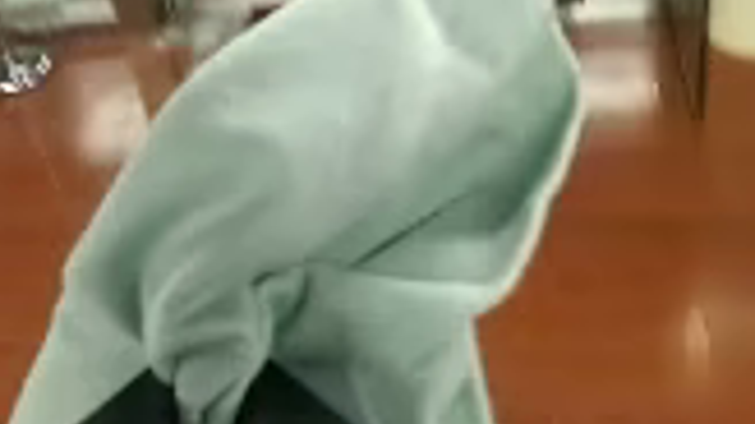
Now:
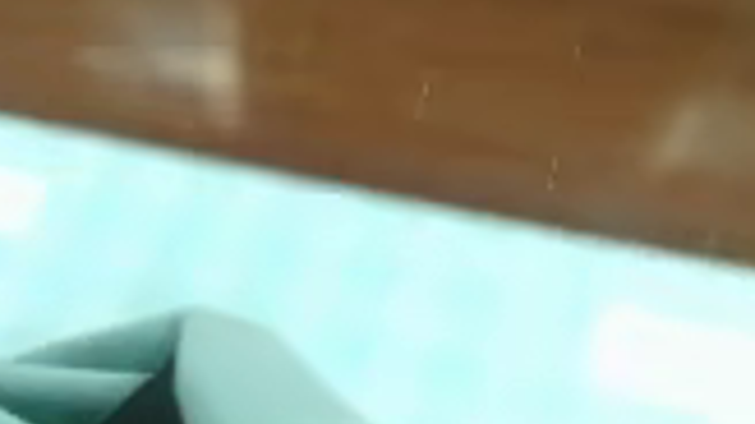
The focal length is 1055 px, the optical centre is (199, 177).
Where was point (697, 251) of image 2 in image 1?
out of view
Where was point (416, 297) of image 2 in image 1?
out of view
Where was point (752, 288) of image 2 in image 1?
out of view
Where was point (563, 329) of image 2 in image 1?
out of view
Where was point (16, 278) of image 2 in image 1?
out of view
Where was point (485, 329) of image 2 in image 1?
out of view
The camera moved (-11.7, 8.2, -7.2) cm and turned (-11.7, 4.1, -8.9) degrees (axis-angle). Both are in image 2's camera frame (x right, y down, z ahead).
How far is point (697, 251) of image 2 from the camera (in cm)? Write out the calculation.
Match in image 1: out of view, so can't triangulate
Estimated depth: about 83.8 cm
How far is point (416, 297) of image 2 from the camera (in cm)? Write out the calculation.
Match in image 1: out of view, so can't triangulate
Estimated depth: about 81.4 cm
